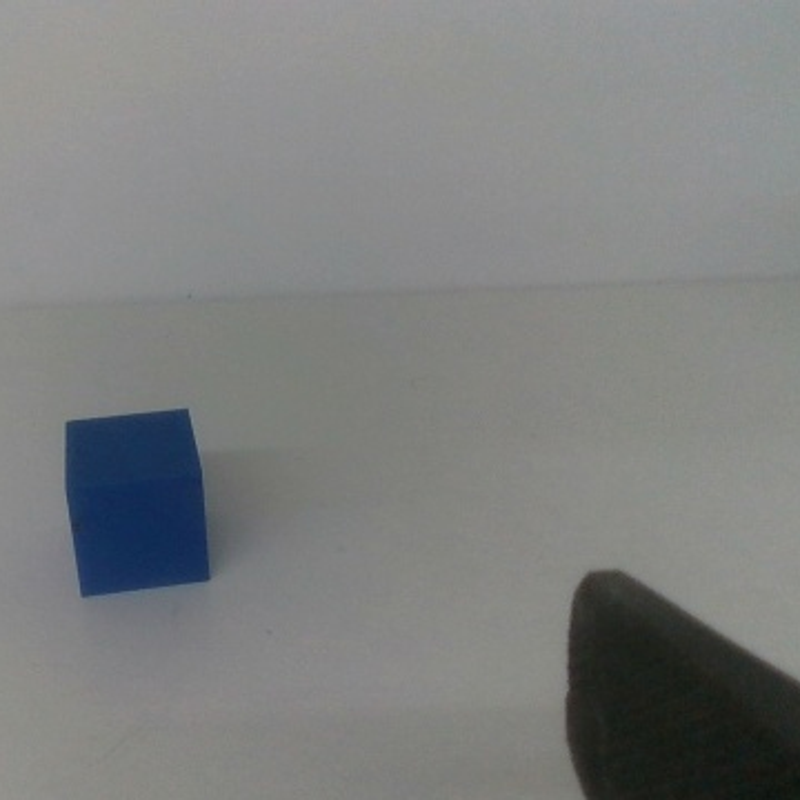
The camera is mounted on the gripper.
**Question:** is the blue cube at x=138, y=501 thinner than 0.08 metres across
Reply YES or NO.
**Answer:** YES

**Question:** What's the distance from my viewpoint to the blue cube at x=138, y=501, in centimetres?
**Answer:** 36.1 centimetres

